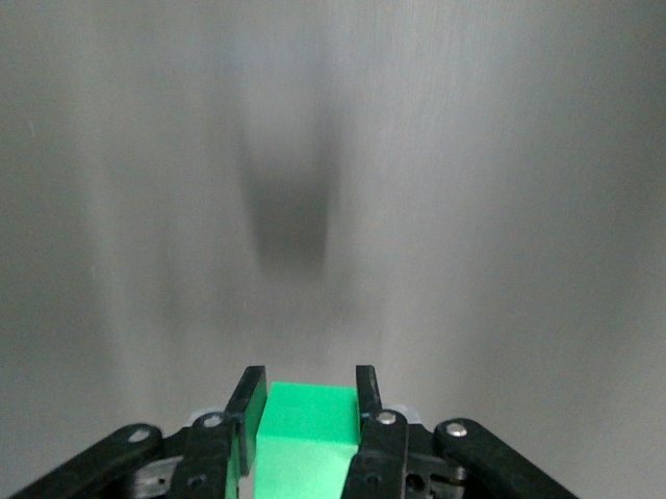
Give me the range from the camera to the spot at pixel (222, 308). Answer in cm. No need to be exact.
22 cm
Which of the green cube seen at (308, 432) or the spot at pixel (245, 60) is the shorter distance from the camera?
the green cube seen at (308, 432)
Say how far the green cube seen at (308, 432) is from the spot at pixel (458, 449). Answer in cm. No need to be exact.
5 cm
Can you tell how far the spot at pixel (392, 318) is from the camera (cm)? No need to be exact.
23 cm
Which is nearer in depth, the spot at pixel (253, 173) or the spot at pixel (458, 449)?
the spot at pixel (458, 449)
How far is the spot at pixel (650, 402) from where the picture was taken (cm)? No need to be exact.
24 cm
